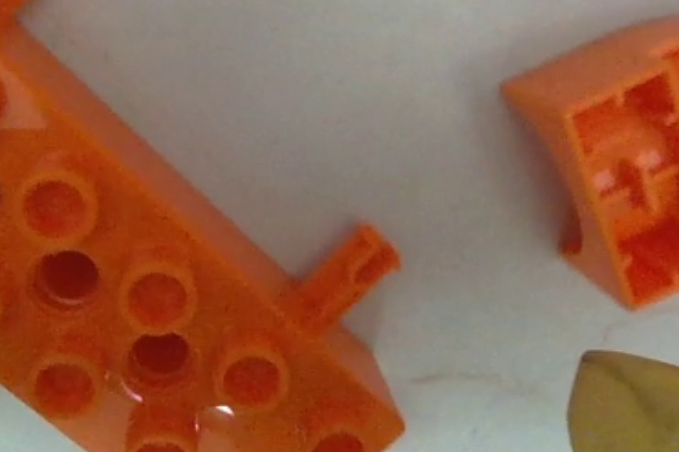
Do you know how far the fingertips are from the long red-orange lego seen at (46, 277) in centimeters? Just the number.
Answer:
3.2
